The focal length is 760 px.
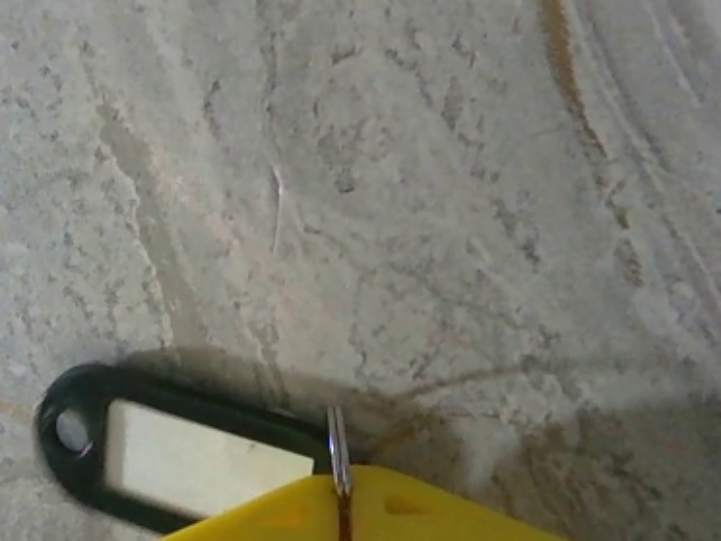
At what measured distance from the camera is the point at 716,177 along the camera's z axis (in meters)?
0.08

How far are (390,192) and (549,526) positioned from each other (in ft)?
0.15

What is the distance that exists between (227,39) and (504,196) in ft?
0.13

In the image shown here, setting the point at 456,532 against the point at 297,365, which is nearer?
the point at 456,532

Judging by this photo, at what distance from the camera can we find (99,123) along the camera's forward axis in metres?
0.10

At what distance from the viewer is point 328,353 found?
0.10 meters

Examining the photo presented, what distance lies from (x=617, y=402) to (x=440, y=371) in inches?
0.83

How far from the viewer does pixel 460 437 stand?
0.318 ft

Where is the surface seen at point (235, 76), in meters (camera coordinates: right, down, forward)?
(-0.016, -0.024, 0.093)

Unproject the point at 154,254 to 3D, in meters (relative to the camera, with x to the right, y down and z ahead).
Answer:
(-0.028, -0.002, 0.102)

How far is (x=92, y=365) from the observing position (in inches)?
4.23

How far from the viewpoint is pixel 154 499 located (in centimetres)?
10.9

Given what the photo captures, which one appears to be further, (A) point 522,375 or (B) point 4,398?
(B) point 4,398

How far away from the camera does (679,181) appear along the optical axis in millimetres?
84

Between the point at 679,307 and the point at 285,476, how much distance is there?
0.174ft

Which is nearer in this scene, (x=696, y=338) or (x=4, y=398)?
(x=696, y=338)

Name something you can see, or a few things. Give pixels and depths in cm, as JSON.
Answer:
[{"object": "black tag", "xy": [181, 454], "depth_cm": 10.7}]

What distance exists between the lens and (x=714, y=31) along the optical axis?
3.12 inches
